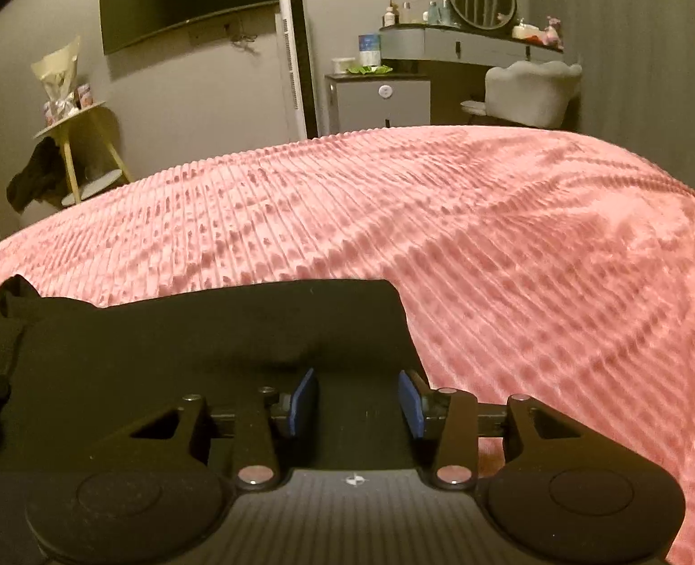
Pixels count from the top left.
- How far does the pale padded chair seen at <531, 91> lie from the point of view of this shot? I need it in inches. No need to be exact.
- 42 inches
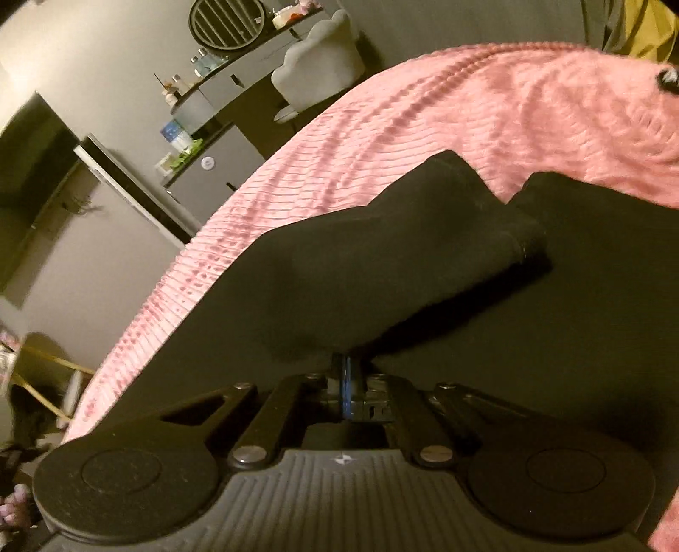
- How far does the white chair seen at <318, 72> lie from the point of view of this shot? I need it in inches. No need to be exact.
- 42 inches
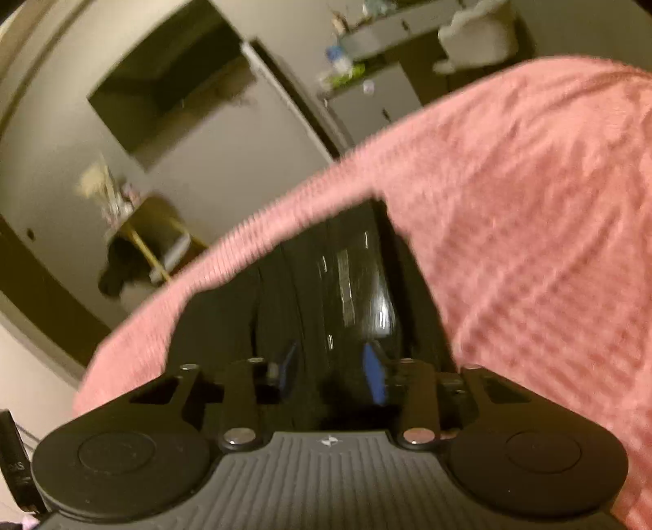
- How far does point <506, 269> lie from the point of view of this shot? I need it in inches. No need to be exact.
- 9 inches
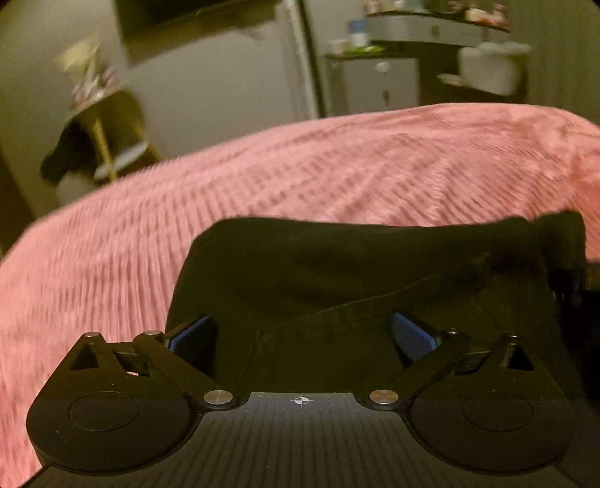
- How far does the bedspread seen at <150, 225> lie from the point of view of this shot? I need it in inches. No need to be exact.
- 12 inches
